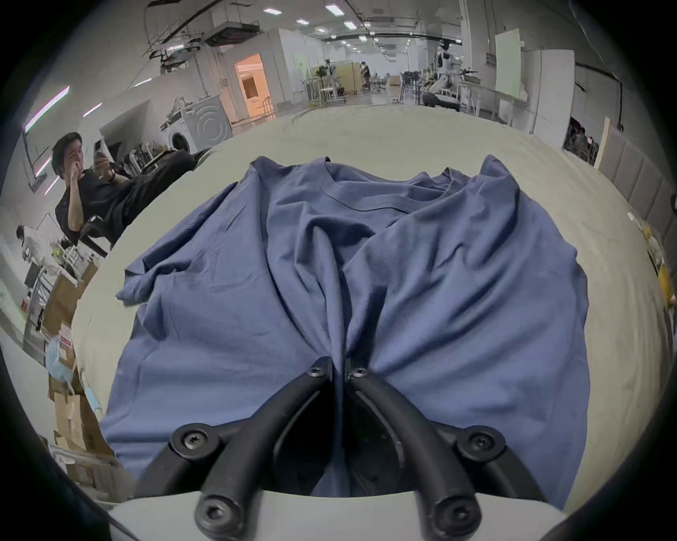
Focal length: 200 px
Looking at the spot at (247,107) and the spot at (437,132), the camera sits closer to the spot at (437,132).
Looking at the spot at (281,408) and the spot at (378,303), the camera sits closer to the spot at (281,408).
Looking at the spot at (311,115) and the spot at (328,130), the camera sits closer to the spot at (328,130).
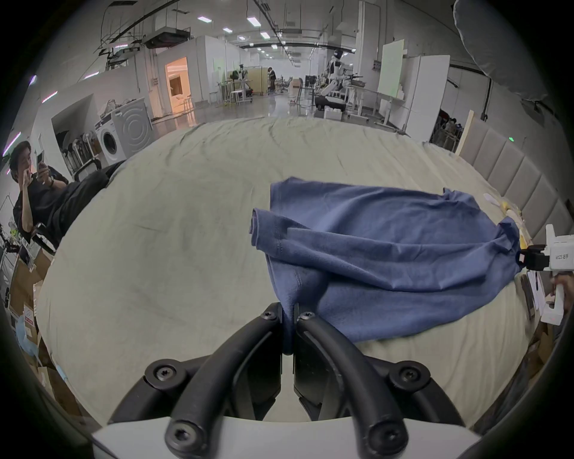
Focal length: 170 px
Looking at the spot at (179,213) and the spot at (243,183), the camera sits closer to the spot at (179,213).
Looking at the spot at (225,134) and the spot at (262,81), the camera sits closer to the spot at (225,134).
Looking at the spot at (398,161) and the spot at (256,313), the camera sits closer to the spot at (256,313).
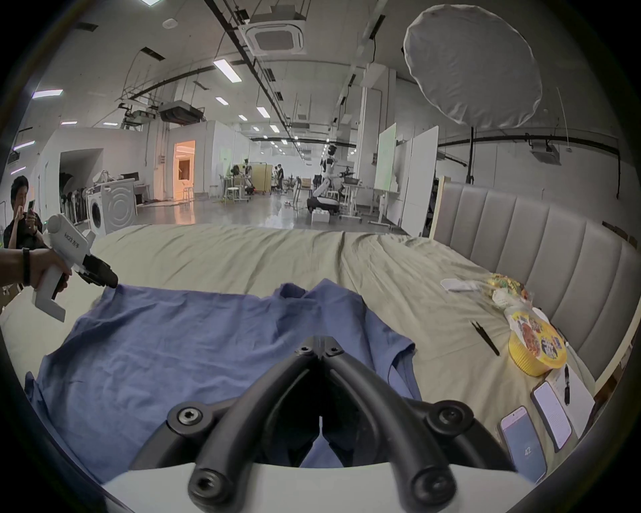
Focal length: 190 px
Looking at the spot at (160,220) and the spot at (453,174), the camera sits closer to the spot at (160,220).
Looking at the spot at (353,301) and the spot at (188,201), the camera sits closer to the spot at (353,301).
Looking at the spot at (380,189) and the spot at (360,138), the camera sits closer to the spot at (380,189).
